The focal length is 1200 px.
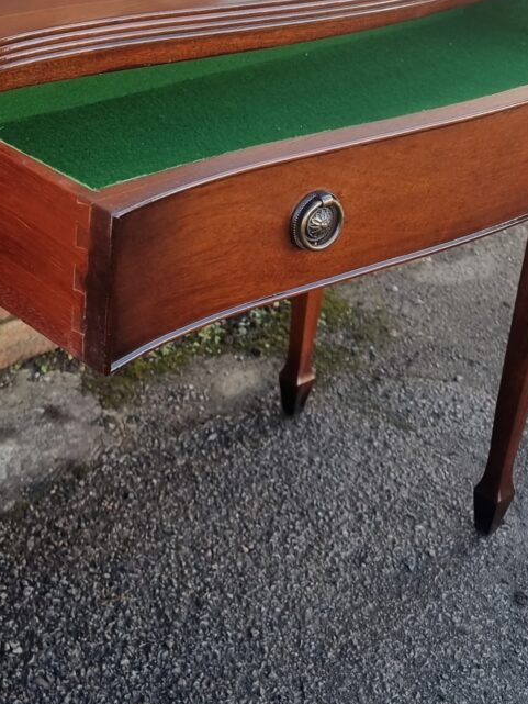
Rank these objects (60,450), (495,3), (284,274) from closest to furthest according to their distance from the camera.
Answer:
(284,274) → (495,3) → (60,450)

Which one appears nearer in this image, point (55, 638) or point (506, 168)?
point (506, 168)

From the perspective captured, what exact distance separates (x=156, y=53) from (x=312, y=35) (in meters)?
0.19

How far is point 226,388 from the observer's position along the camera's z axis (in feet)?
7.15

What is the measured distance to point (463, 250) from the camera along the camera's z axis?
2818 millimetres

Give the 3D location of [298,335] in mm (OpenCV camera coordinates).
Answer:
(56, -29, 2051)

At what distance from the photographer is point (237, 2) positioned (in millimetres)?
1038

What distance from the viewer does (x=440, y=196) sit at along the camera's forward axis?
3.49 ft

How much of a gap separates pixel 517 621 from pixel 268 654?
0.37 meters

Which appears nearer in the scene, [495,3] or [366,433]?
[495,3]

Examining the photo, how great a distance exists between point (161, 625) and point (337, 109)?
0.81 metres

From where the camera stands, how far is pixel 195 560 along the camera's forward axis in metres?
1.78

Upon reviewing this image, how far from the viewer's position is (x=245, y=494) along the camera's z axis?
193 centimetres

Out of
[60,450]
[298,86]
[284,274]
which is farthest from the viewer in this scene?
[60,450]

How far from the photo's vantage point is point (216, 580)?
5.76ft

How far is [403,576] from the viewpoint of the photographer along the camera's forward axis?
1.82 meters

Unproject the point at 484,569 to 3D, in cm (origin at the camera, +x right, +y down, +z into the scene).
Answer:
(33, 32, 185)

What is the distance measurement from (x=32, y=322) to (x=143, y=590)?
0.91m

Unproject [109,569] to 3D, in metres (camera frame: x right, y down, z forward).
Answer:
(-0.22, 0.31, 1.74)

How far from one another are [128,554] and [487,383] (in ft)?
2.78

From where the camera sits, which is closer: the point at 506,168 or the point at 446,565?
the point at 506,168

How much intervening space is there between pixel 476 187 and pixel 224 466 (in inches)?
38.7

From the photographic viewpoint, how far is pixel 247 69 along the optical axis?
1.27 metres
